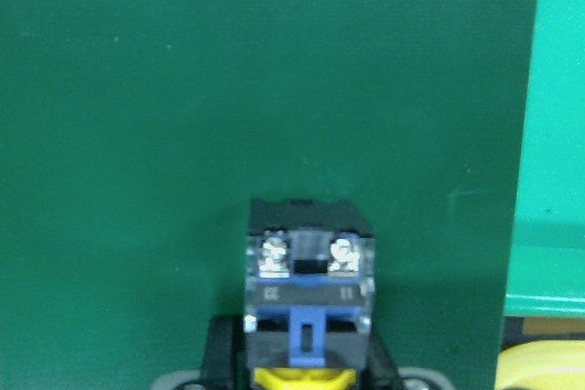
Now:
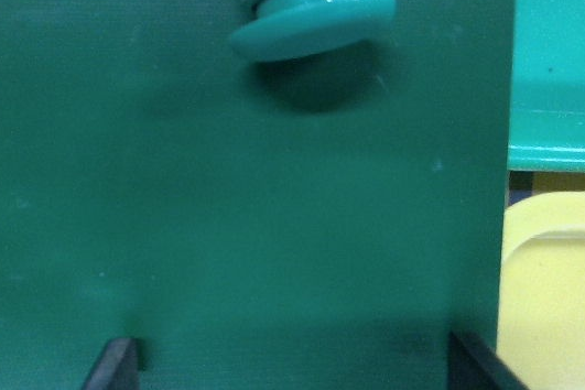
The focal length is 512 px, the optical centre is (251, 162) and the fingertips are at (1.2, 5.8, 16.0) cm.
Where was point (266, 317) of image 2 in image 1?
out of view
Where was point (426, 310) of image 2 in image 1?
out of view
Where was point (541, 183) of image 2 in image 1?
[532, 328]
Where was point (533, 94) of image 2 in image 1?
[531, 232]
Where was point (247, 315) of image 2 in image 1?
out of view
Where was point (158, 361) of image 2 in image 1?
out of view
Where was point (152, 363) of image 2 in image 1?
out of view
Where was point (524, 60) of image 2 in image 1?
[525, 203]
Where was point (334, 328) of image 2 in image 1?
out of view
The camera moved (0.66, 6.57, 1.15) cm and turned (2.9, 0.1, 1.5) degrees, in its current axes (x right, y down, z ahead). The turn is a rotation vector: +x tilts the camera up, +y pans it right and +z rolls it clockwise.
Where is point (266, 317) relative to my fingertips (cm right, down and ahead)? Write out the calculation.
Match in image 1: out of view, so can't triangulate
Depth ≈ 14.0 cm
Right of the camera = (x - centre x) * depth / focal length = (266 - 251) * 14.0 / 512 = 0.4 cm
Down from the camera = (y - centre y) * depth / focal length = (317 - 162) * 14.0 / 512 = 4.2 cm
Offset = (right, down, depth) - fingertips = (0.4, 4.2, 14.0) - (1.2, 5.8, 16.0) = (-0.8, -1.6, -2.0) cm
Between the fingers? maybe
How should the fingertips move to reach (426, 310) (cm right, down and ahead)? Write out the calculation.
Match in image 1: out of view, so can't triangulate
Depth ≈ 14.2 cm
Right of the camera = (x - centre x) * depth / focal length = (426 - 251) * 14.2 / 512 = 4.9 cm
Down from the camera = (y - centre y) * depth / focal length = (310 - 162) * 14.2 / 512 = 4.1 cm
Offset = (right, down, depth) - fingertips = (4.9, 4.1, 14.2) - (1.2, 5.8, 16.0) = (3.7, -1.7, -1.8) cm
Between the fingers? maybe
